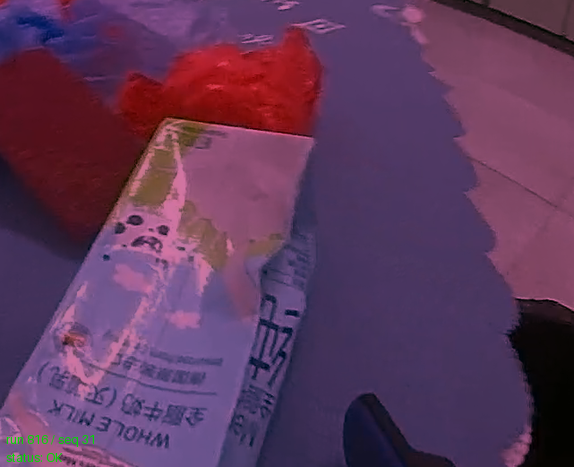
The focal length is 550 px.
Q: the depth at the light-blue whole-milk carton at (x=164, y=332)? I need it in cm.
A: 12 cm.
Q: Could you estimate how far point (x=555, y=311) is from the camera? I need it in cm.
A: 46 cm.
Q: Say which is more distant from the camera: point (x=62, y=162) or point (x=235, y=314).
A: Point (x=62, y=162).
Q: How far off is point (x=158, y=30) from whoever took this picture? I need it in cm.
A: 20 cm.
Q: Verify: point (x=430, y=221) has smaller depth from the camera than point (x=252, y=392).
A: No.
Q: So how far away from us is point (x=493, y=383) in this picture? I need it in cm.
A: 16 cm.
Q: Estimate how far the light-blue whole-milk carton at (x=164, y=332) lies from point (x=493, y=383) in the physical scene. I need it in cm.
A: 10 cm.
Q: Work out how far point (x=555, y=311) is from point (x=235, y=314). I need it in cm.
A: 43 cm.
